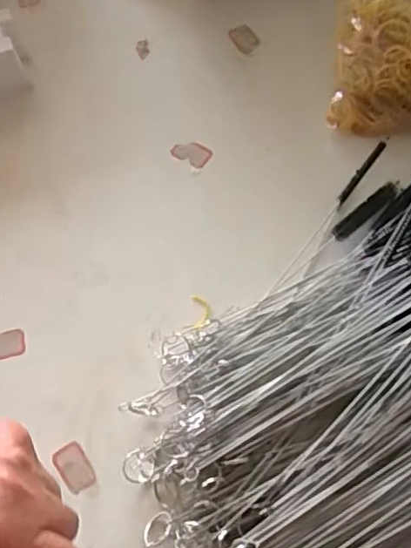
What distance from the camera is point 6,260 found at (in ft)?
1.803

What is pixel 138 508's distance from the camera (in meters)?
0.448

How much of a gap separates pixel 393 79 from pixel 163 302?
272 millimetres

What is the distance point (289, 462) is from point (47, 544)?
18.5cm

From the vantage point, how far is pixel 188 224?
545 millimetres

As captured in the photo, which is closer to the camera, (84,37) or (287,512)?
(287,512)

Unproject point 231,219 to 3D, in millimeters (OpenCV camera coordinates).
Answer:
(23, -47, 539)

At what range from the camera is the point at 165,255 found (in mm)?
537

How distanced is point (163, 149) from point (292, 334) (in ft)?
0.741

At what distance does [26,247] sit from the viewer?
55.6 cm

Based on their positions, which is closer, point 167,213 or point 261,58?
point 167,213

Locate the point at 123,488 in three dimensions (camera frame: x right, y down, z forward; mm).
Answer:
(-61, 159, 456)

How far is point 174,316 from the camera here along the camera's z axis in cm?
51.2

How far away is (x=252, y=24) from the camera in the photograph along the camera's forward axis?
0.637 metres

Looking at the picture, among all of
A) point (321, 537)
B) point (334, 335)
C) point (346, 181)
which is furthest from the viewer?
point (346, 181)

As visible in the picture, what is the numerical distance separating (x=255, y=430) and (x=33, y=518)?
18.2cm

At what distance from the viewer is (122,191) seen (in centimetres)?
57.2

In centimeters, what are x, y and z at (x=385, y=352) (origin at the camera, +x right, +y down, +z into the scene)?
(12.6, 5.5, 42.8)

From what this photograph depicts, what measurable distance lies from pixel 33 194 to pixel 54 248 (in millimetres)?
63

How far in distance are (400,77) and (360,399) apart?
0.278 m

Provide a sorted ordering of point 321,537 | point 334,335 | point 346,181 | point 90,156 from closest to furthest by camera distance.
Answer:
point 321,537, point 334,335, point 346,181, point 90,156

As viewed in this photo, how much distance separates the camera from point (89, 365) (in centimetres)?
50.0

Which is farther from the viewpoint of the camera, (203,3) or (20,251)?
(203,3)
